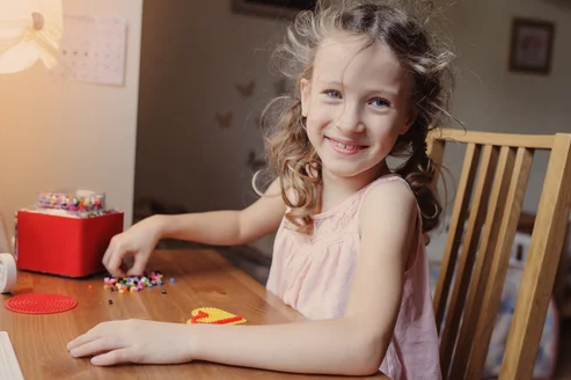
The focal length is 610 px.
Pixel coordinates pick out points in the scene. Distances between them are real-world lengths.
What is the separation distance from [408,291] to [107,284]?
46 centimetres

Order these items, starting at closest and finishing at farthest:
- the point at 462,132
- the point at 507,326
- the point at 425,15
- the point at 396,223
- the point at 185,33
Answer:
the point at 396,223
the point at 425,15
the point at 462,132
the point at 507,326
the point at 185,33

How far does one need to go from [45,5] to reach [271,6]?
214 centimetres

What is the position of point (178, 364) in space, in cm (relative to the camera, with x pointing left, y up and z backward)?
(11, -18, -62)

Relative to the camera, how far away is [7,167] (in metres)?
1.28

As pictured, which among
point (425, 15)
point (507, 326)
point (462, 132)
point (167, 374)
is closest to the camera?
point (167, 374)

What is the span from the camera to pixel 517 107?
334 cm

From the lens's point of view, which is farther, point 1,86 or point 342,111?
point 1,86

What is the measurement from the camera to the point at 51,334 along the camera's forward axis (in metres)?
0.69

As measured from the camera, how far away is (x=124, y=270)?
1006 mm

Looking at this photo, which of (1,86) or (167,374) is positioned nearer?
(167,374)

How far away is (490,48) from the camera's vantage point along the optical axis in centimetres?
327

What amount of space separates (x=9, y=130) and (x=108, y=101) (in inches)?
8.5

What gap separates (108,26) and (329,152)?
668mm

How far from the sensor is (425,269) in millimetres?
931

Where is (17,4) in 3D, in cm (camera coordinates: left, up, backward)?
(42, 29, -94)

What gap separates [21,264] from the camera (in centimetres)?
97

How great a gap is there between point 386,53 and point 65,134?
2.56 feet

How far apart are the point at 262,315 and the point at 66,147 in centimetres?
72

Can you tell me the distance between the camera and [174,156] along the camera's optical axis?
2.99 m

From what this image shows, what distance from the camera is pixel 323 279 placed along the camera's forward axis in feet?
3.09

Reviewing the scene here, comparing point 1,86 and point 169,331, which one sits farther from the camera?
point 1,86

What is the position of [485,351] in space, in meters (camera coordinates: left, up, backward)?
(-0.31, -0.25, -0.95)
